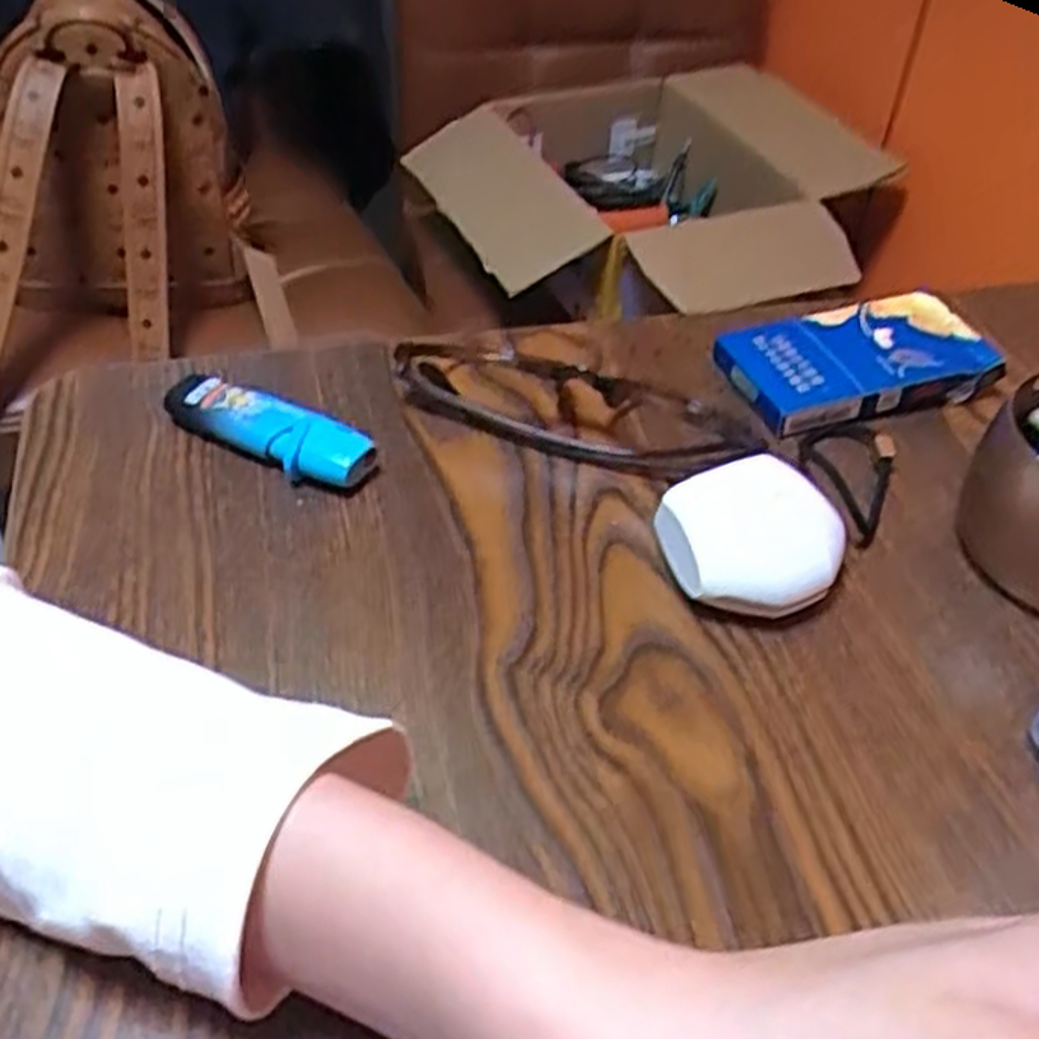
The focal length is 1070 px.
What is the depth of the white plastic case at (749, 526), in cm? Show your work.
Opposite edges: (655, 535), (846, 535)
Real span ≈ 6.2 cm
Span in the image = 846 − 655 = 191 px
Depth = focal length × real span / span in the image = 1070 × 6.2 / 191 = 34.7 cm
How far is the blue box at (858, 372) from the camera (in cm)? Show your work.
Opposite edges: (734, 388), (988, 339)
Real span ≈ 10.5 cm
Span in the image = √((988 − 734)² + (388 − 339)²) = 259 px
Depth = focal length × real span / span in the image = 1070 × 10.5 / 259 = 43.4 cm
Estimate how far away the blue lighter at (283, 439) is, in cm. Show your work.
Opposite edges: (167, 391), (372, 473)
Real span ≈ 8.0 cm
Span in the image = √((372 − 167)² + (473 − 391)²) = 221 px
Depth = focal length × real span / span in the image = 1070 × 8.0 / 221 = 38.7 cm
